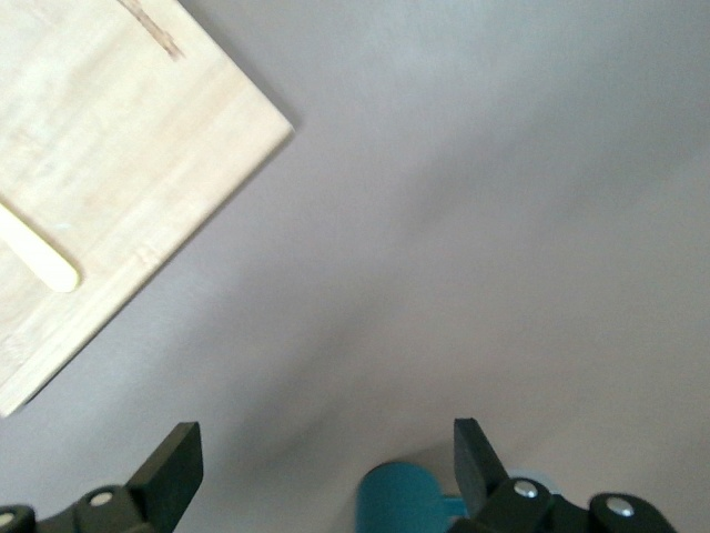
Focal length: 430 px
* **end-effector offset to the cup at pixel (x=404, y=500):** right by 4.6 centimetres, down by 12.6 centimetres and forward by 13.4 centimetres
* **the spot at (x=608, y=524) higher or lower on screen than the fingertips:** lower
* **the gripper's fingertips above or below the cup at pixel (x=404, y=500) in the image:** above
